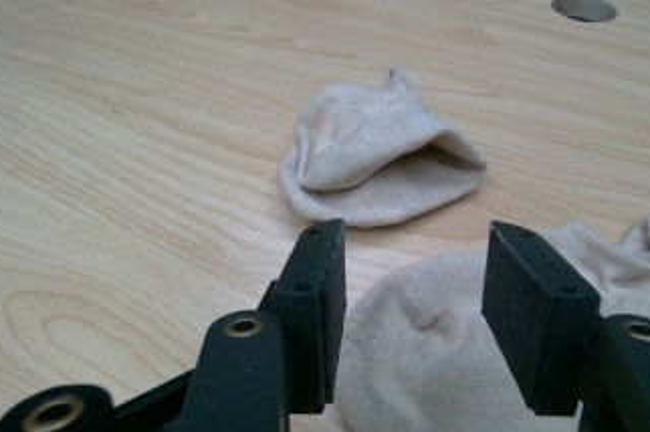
I'm wondering whether the cloth seen at (382, 162) is less wide than 10 centimeters. Format: JSON
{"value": true}
For this image, determine the depth of the cloth seen at (382, 162). Use centimeters. Format: JSON
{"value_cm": 18.5}
